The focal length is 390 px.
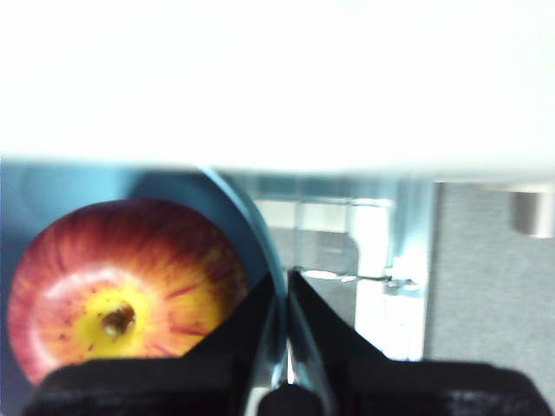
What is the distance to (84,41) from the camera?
0.143 meters

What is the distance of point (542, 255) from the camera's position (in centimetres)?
21.9

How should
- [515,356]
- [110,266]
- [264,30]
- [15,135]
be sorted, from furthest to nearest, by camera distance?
[515,356], [15,135], [264,30], [110,266]

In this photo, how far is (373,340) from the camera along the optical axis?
24.7cm

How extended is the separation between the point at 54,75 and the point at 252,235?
0.323 feet

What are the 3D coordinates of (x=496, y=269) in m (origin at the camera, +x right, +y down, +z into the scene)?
(0.122, 0.036, 0.226)

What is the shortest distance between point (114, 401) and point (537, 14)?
0.147 meters

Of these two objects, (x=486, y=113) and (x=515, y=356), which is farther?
(x=515, y=356)

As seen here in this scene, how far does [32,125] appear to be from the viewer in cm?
15.5

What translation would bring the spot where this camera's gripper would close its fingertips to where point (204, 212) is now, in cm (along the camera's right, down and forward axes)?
(-2.8, -2.4, 0.1)

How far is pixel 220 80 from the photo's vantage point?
144 mm

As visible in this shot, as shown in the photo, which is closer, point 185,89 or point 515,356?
point 185,89

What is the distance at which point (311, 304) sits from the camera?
0.340 feet

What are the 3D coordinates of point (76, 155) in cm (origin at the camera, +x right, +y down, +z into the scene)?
(-8.1, -2.0, 15.3)

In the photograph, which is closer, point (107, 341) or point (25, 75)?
point (107, 341)

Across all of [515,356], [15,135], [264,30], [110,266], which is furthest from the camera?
[515,356]

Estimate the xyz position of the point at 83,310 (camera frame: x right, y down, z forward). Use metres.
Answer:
(-0.058, 0.030, 0.114)

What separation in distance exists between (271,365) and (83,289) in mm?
58

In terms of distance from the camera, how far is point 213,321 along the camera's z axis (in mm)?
116

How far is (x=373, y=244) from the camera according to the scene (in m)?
0.243

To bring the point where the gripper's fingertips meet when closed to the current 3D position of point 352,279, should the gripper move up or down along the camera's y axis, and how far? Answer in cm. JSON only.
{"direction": "down", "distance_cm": 2.0}

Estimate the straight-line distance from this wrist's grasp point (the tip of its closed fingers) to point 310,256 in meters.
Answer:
0.122

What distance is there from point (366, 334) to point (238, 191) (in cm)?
17.3

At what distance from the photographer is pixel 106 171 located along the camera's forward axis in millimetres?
138

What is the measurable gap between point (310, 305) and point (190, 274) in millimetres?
38

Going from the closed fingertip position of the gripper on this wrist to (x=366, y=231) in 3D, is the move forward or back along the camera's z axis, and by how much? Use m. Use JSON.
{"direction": "forward", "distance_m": 0.110}

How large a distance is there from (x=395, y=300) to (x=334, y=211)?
6.6cm
